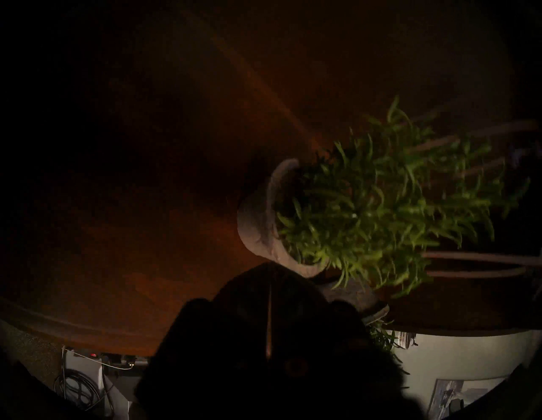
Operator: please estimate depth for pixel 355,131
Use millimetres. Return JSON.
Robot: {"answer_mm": 296}
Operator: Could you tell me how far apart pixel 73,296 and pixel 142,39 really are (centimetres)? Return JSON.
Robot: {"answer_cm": 19.2}
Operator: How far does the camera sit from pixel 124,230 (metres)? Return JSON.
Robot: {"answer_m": 0.124}
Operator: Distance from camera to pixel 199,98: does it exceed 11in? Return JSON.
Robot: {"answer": false}
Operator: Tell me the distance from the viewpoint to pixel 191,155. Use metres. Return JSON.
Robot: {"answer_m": 0.166}
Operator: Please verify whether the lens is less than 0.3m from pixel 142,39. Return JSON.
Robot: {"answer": true}
